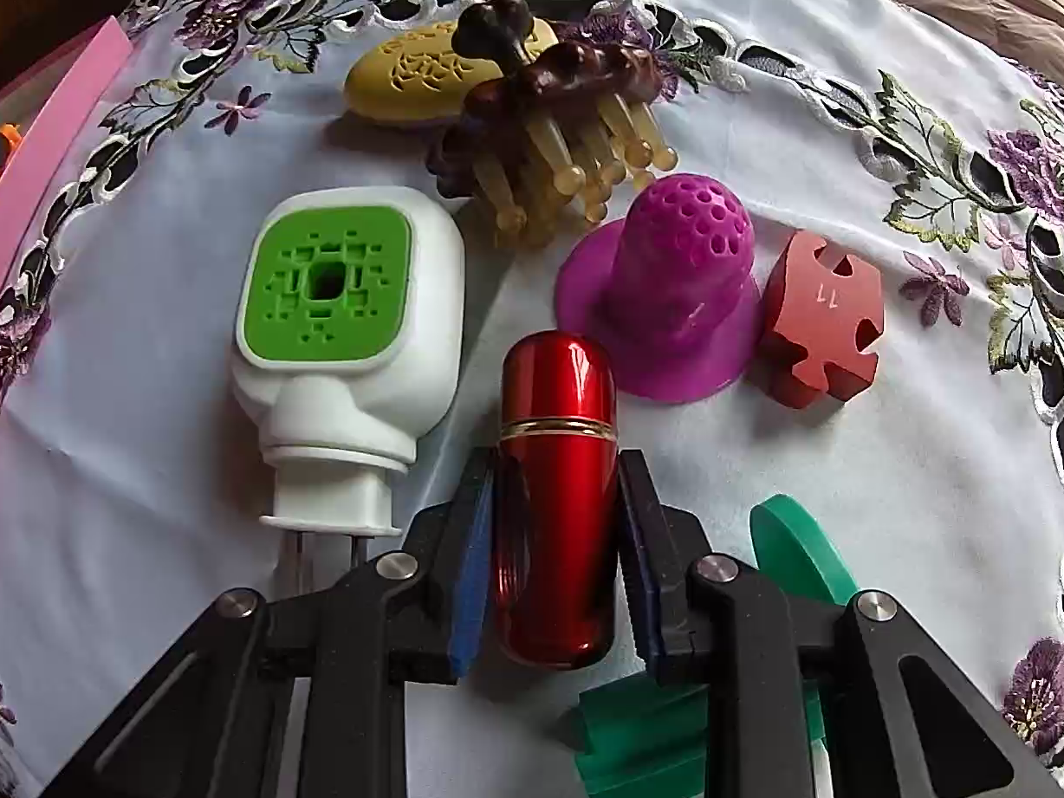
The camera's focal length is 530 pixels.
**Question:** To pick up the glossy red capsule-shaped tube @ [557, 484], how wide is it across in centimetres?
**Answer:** 2.4 cm

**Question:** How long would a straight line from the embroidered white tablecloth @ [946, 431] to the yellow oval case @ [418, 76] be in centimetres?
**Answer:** 19.6 cm

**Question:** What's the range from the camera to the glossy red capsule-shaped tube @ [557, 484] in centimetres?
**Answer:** 10.3 cm

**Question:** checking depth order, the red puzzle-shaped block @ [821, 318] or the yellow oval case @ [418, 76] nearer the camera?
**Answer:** the red puzzle-shaped block

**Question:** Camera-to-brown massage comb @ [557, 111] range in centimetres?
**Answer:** 10.9 cm

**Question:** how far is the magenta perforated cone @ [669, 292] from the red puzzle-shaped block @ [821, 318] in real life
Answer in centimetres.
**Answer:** 4.8 cm

